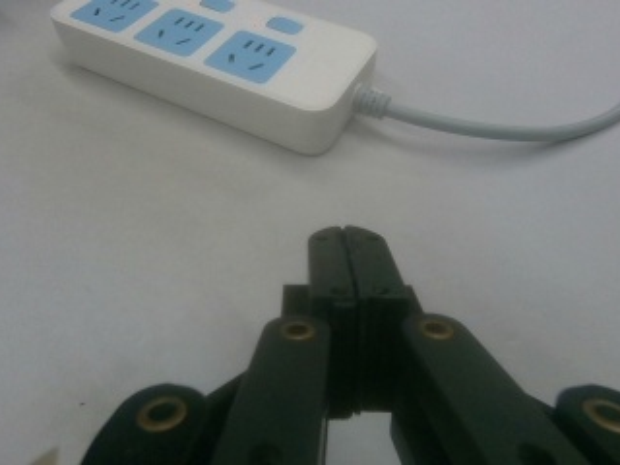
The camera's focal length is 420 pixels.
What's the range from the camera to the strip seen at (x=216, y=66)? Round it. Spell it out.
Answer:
Twenty centimetres.
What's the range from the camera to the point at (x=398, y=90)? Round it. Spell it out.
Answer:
Twenty-four centimetres.
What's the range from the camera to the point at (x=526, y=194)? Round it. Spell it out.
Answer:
Twenty centimetres.
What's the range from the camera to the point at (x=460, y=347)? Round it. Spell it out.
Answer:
Seven centimetres.
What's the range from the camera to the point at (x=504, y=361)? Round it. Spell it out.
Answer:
Sixteen centimetres.
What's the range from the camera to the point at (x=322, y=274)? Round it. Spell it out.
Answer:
Nine centimetres.
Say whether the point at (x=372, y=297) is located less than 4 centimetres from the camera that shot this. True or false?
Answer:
False.
